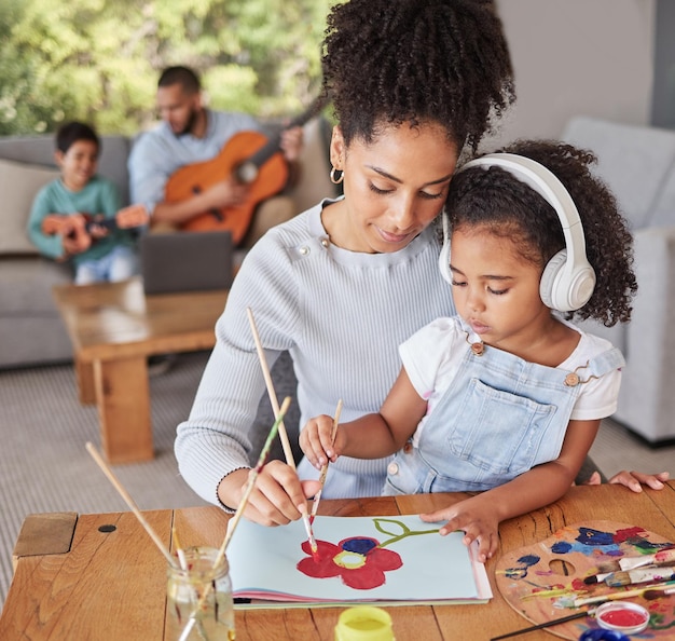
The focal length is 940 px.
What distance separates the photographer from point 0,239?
3.74 meters

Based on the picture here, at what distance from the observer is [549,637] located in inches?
35.6

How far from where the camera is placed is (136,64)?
474 cm

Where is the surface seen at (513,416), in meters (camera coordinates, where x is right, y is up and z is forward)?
(0.23, -0.13, 1.24)

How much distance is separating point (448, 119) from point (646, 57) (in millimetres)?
3979

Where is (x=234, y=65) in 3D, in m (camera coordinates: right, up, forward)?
(-0.53, 1.32, 4.90)

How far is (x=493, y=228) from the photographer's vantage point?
47.6 inches

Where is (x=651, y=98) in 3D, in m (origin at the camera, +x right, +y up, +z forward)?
(1.59, 1.12, 4.77)

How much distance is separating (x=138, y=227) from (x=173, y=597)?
10.7 ft

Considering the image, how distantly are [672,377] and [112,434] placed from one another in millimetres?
1648

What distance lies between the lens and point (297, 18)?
493 centimetres

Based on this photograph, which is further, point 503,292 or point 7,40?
point 7,40

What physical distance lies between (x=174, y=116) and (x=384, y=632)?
3.56m

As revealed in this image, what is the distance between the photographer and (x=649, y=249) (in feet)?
8.71

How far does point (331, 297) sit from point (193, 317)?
60.8 inches

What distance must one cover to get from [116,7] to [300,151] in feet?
4.35

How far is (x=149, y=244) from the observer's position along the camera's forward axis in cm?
307

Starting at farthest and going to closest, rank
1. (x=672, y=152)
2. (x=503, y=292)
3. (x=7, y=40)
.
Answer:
(x=7, y=40) → (x=672, y=152) → (x=503, y=292)

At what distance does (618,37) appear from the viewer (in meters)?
4.71

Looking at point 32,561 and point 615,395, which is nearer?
point 32,561

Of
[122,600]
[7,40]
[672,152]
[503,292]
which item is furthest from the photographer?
[7,40]

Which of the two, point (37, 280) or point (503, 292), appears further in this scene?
point (37, 280)

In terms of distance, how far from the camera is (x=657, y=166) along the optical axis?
3.53m
